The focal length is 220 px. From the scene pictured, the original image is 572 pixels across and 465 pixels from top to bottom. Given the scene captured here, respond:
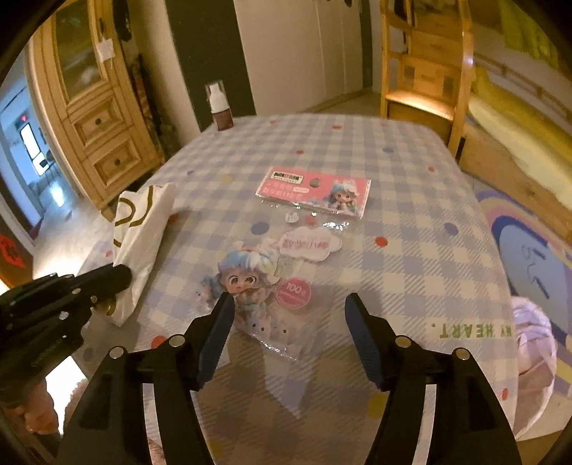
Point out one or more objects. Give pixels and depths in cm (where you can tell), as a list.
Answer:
- pink header card (315, 191): 19.5 cm
- pale bag (528, 343)

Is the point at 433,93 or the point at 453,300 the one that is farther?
the point at 433,93

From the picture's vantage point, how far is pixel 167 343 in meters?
0.070

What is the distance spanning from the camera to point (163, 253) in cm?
17.1

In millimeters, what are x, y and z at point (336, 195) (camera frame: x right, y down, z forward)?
(42, -43, 189)

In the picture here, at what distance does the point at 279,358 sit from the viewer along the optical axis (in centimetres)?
10.9

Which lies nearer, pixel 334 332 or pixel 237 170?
pixel 334 332

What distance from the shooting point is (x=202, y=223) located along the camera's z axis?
0.619 feet

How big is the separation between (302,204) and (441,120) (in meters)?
1.280

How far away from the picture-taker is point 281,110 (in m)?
1.259

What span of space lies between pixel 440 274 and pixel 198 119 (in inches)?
44.69

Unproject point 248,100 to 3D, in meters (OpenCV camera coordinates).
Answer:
(-0.228, -0.804, 1.040)

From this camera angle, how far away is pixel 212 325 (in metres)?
0.085

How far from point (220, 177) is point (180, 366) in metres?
0.215

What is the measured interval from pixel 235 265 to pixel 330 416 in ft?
0.380

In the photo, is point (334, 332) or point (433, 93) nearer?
point (334, 332)

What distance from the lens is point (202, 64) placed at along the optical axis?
724mm

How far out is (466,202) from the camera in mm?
170
